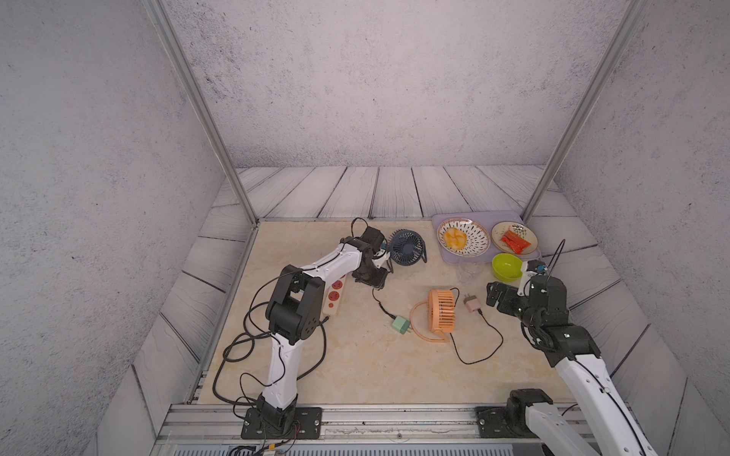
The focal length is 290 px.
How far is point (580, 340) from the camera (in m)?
0.519
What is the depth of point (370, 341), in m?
0.895
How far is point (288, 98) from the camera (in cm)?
89.5
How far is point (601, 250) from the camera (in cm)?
85.8
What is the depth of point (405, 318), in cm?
92.4
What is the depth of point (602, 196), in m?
0.854
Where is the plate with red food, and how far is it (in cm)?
(511, 237), 113.1 cm
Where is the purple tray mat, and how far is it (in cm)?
(491, 219), 122.0 cm
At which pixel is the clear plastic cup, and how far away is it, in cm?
(469, 269), 103.8 cm
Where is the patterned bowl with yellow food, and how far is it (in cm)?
(463, 237), 112.2 cm
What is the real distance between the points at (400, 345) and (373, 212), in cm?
58.0
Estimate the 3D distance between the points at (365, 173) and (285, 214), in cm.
41.9
